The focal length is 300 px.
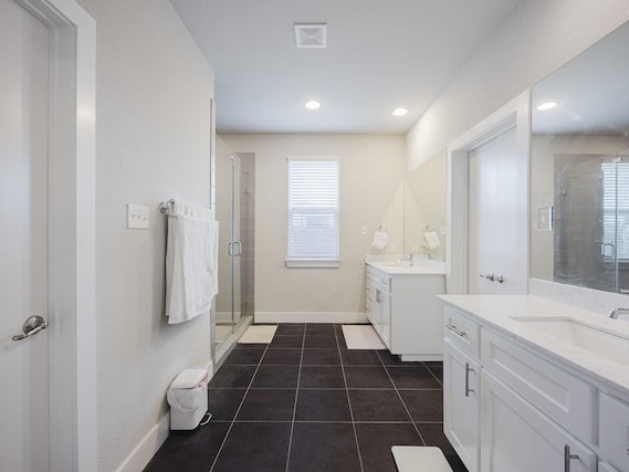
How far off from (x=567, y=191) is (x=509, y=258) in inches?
28.1

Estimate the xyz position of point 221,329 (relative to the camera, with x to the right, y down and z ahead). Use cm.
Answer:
(-101, 102, 325)

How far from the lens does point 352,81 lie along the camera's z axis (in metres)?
2.75

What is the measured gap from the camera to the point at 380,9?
1868mm

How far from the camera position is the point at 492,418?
120 cm

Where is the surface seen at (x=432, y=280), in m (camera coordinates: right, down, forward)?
(1.14, 0.43, 2.90)

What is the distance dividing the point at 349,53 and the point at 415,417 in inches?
105

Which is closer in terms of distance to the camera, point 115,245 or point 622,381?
point 622,381

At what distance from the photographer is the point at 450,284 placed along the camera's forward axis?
2775 millimetres

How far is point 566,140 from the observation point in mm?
1467

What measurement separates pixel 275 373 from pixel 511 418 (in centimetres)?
197

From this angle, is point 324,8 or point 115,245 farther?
point 324,8

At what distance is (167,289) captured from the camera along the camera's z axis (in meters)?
1.76

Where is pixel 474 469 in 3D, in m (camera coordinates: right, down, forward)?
(0.70, 1.03, 1.32)

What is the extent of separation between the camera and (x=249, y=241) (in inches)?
164

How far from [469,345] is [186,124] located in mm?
2161

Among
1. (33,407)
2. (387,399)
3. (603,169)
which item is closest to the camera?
(33,407)

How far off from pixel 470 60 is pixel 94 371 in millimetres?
3102

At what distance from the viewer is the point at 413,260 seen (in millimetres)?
3771

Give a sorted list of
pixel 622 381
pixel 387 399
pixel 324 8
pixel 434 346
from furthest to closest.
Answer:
pixel 434 346
pixel 387 399
pixel 324 8
pixel 622 381

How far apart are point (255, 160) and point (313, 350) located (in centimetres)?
261

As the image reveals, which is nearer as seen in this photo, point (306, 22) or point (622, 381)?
point (622, 381)

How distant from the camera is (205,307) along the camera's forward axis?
2083mm
